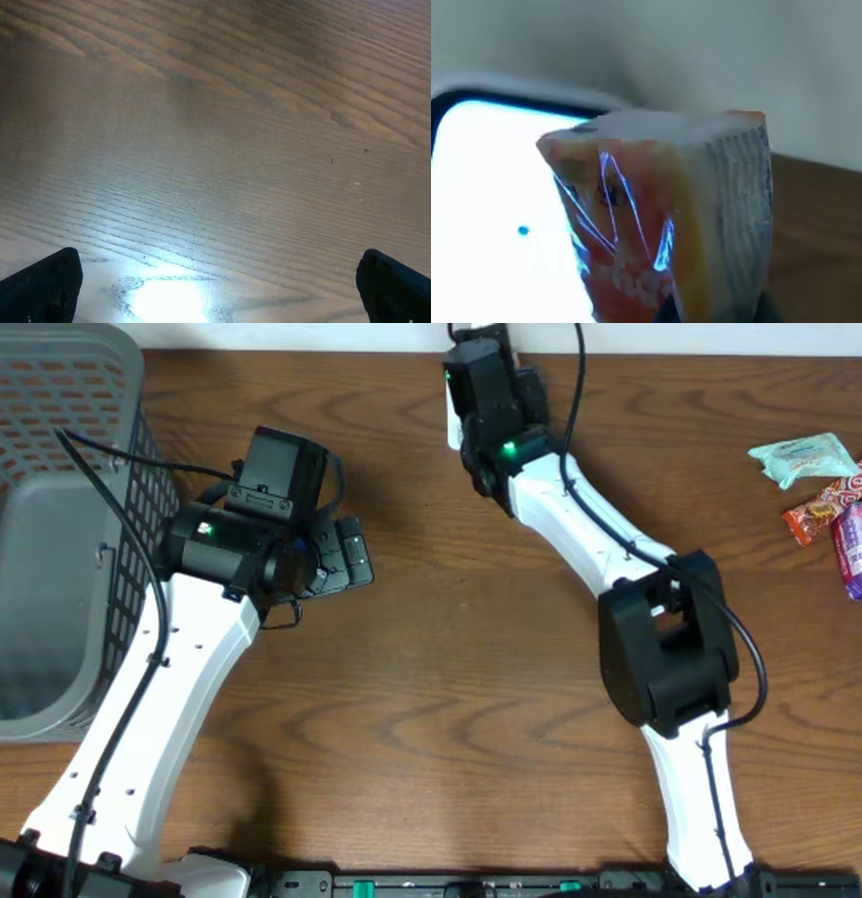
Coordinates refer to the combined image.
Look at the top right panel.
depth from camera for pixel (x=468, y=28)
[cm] 23.0
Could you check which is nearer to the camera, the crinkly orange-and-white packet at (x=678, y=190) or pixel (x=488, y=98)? crinkly orange-and-white packet at (x=678, y=190)
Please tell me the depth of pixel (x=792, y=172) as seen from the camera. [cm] 31.1
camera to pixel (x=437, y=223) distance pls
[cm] 15.6
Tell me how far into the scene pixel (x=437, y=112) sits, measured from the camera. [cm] 16.5
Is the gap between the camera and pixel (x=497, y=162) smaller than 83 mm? no
